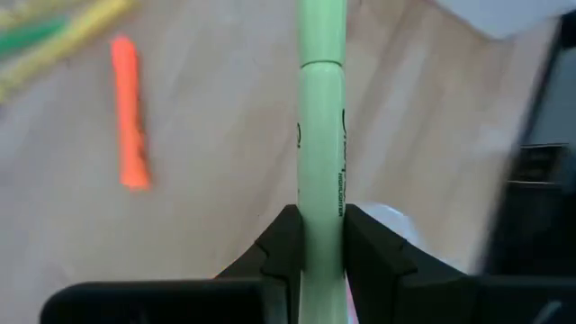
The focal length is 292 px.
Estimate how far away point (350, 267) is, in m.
0.087
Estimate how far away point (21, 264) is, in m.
0.215
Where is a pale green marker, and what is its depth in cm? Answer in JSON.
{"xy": [321, 117], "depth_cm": 9.4}
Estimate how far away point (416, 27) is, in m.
0.315
